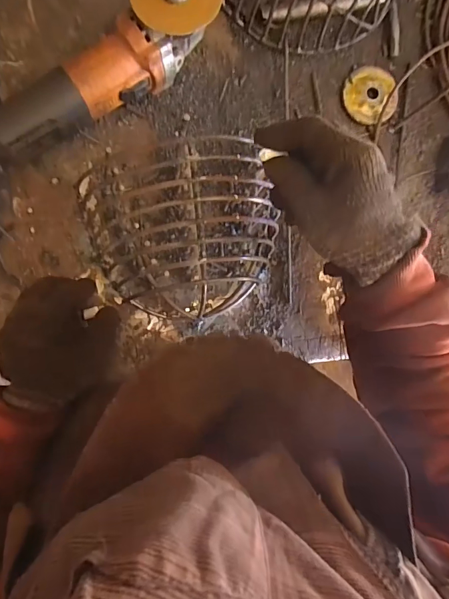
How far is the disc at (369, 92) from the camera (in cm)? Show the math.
Edges: (369, 65), (369, 127)
True size ≈ 8.1 cm
Apparent size = 127 − 65 = 62 px
Focal length ≈ 380 px
Distance = focal length × true size / apparent size = 380 × 8.1 / 62 = 49.6 cm
